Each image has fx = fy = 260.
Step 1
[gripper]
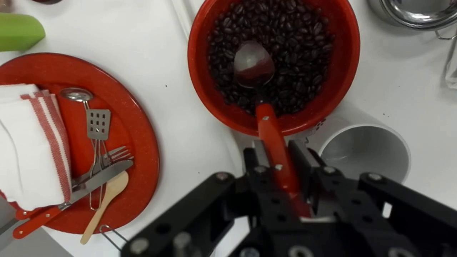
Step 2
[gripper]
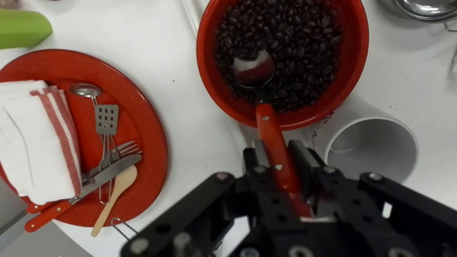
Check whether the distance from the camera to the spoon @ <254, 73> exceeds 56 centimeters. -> Nope
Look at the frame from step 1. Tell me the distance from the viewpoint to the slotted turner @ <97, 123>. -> About 34.8 centimeters.
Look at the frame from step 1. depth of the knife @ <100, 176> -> 36.0 centimeters, roughly.
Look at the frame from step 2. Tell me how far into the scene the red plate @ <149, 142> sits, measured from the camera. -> Looks like 34.5 centimeters.
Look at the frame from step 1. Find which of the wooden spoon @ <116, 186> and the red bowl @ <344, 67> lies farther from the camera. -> The wooden spoon is farther.
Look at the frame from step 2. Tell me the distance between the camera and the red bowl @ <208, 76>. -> About 26.7 centimeters.
